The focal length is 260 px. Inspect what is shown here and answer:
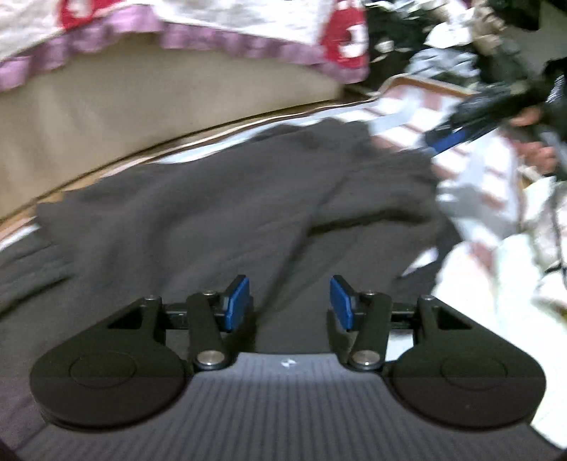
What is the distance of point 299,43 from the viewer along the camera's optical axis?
478mm

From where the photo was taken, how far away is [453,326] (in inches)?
3.00

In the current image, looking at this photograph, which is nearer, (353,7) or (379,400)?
(379,400)

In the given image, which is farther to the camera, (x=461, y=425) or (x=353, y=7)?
(x=353, y=7)

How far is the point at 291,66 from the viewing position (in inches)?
20.51

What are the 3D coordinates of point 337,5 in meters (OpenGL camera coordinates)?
(0.117, 0.568, -0.481)

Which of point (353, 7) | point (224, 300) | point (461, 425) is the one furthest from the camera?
point (353, 7)

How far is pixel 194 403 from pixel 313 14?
0.673m

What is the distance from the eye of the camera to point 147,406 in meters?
0.041

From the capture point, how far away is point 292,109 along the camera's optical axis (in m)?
0.591

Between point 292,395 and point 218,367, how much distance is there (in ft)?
0.069

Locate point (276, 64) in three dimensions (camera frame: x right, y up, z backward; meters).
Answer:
(-0.032, 0.357, -0.489)

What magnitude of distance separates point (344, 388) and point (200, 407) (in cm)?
3.1

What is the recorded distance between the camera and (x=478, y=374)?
0.046m

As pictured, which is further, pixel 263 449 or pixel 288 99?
pixel 288 99

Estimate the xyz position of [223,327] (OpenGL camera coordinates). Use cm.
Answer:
(-2.7, -3.8, -10.0)

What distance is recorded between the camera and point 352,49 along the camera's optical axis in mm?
581

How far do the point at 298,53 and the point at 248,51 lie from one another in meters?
0.136

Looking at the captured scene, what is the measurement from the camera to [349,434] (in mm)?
38

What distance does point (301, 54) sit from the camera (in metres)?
0.501

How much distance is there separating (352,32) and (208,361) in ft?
2.515

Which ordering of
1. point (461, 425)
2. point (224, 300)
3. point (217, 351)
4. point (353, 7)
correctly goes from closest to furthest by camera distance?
point (461, 425) → point (217, 351) → point (224, 300) → point (353, 7)

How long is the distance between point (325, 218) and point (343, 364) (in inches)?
6.62
